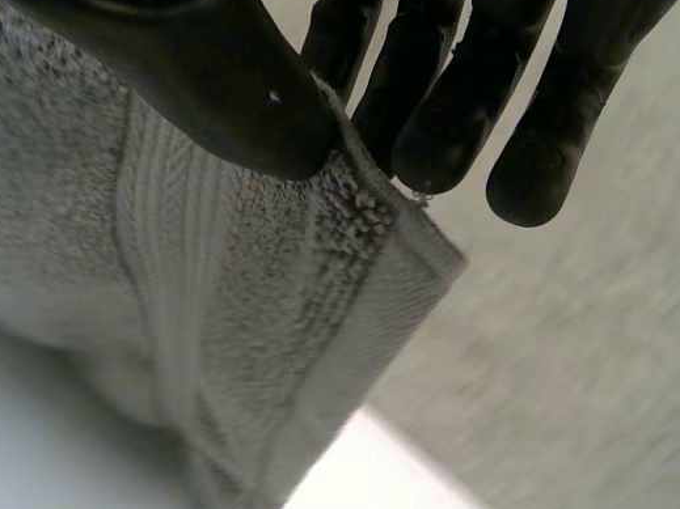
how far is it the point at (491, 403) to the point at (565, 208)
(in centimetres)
Around 26.4cm
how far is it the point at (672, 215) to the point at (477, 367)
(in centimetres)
Around 30.0cm
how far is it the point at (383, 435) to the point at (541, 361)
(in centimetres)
Around 22.1cm
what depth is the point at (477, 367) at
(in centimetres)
Around 66.4cm
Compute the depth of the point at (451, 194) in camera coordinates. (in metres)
Around 0.657m
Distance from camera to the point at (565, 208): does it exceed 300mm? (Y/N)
Y
